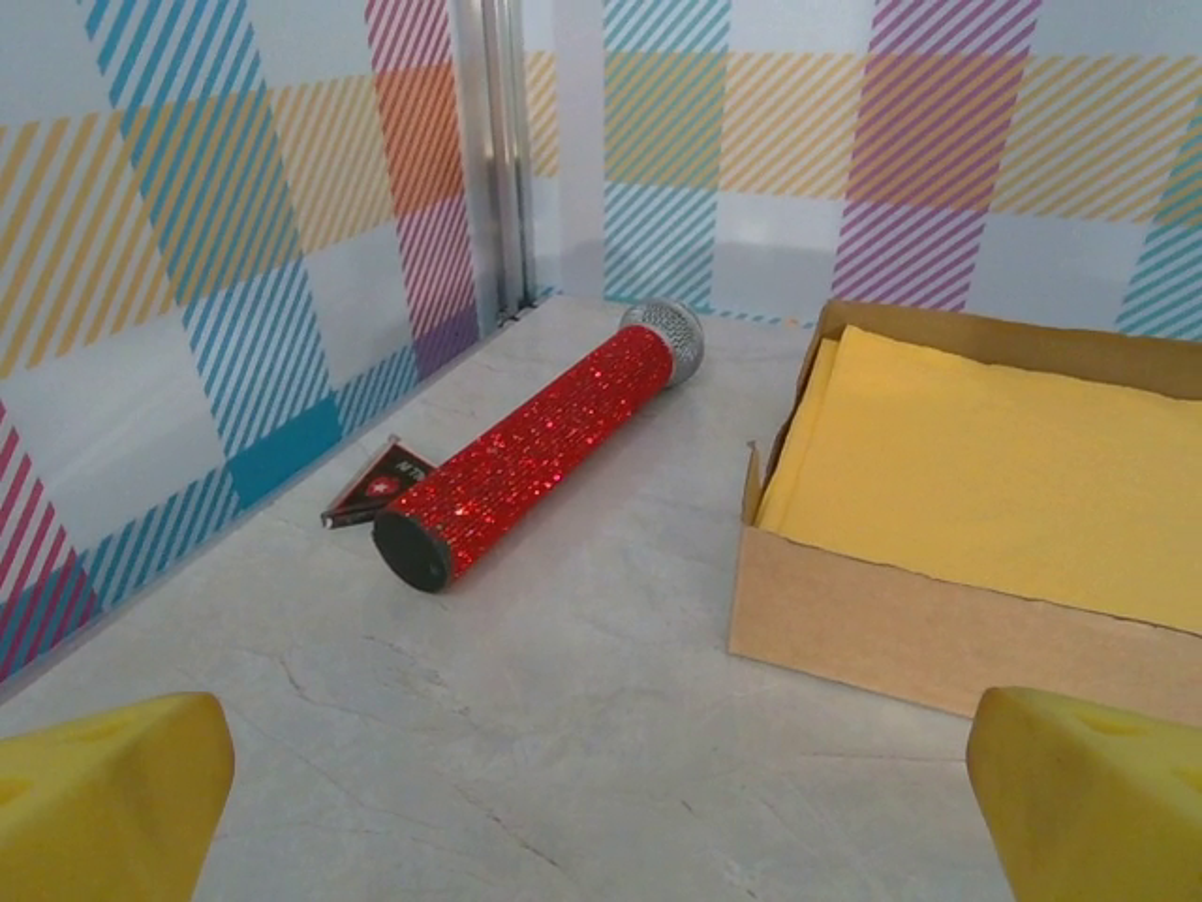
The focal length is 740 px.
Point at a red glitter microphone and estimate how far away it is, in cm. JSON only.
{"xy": [444, 525], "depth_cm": 27.1}
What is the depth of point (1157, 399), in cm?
34.0
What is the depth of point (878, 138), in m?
0.468
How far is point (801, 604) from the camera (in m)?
0.231
